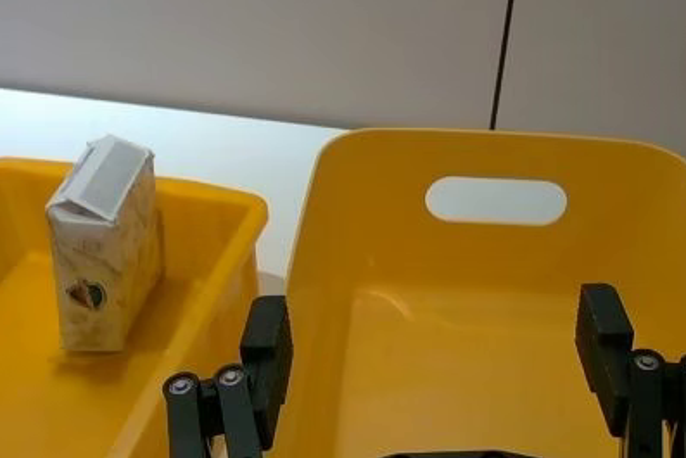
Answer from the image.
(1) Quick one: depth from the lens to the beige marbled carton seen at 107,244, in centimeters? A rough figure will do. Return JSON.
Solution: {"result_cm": 31}
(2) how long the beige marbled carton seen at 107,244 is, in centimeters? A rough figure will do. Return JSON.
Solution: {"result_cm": 11}
